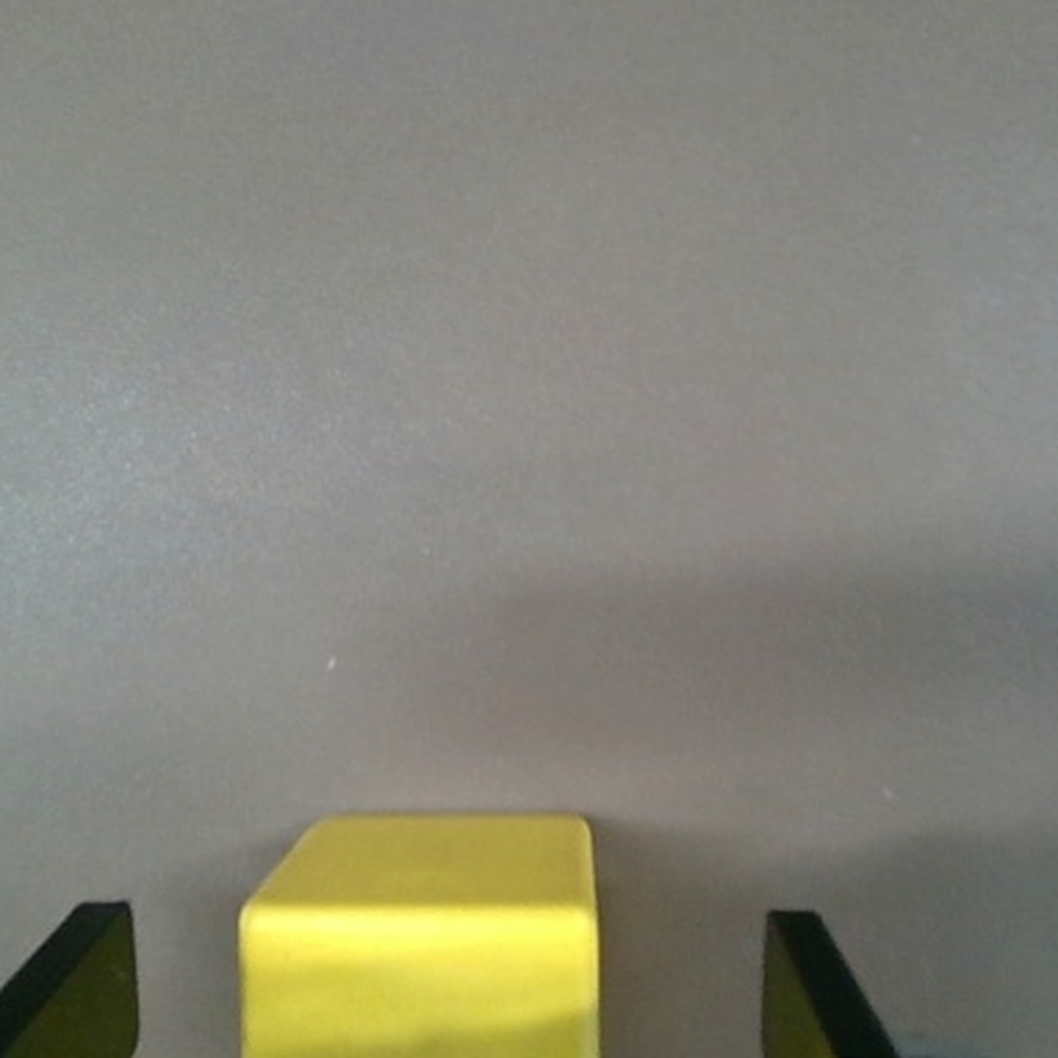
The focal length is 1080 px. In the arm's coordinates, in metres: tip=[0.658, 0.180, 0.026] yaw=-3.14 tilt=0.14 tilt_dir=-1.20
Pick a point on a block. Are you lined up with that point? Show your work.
Block: at (419, 1015)
Spot straight below the gripper: (459, 937)
Gap right in the picture ≈ -0.004 m
Gap up in the picture ≈ -0.004 m
Picture right, in the arm's axes = (cos(yaw), sin(yaw)) = (cos(-3.14), sin(-3.14)) = (-1.000, -0.002)
Picture up, in the arm's axes = (-sin(yaw), cos(yaw)) = (0.002, -1.000)
Move = gap right × picture right + gap up × picture up = -0.004 × (-1.000, -0.002) + (-0.004) × (0.002, -1.000) = (0.004, 0.004) m
New position = tip + move = (0.658, 0.180) + (0.004, 0.004) = (0.662, 0.184) m
Distance to move = √(0.004² + 0.004²) = 0.006 m
Lined up (within 0.02 m)? 0.006 < 0.02, so yes
